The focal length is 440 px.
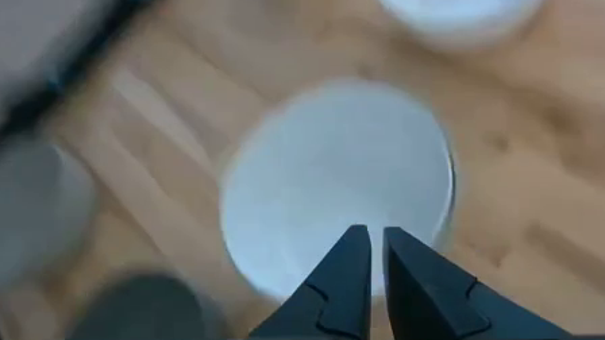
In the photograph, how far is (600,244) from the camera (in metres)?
0.28

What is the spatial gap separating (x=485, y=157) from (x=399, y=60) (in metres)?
0.13

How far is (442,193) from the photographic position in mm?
260

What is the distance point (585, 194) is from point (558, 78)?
0.332 ft

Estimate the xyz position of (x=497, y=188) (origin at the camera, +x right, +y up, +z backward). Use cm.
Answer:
(15.0, -1.4, -32.5)

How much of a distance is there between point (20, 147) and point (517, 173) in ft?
1.70

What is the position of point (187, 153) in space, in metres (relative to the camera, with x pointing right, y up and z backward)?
(-0.122, 0.018, -0.485)

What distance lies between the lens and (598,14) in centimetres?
34.3

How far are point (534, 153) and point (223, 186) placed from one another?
0.28 m

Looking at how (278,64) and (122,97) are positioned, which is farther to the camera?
(122,97)

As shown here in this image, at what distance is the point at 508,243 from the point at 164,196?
1.112 feet

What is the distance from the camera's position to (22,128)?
0.63 meters

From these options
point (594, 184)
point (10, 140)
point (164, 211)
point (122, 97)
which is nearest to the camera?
point (594, 184)

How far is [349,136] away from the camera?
0.32 metres

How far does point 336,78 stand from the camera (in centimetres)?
43.7

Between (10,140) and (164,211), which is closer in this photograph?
(164,211)

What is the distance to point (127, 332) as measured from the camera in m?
0.41

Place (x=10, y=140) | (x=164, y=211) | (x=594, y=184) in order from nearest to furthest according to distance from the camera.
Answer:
(x=594, y=184), (x=164, y=211), (x=10, y=140)

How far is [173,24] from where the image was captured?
59.3 centimetres

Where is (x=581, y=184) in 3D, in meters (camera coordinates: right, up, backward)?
(0.202, -0.010, -0.299)

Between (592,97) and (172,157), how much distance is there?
0.41 m

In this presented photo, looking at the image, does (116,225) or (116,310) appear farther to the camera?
(116,225)

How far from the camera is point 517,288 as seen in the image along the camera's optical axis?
292mm
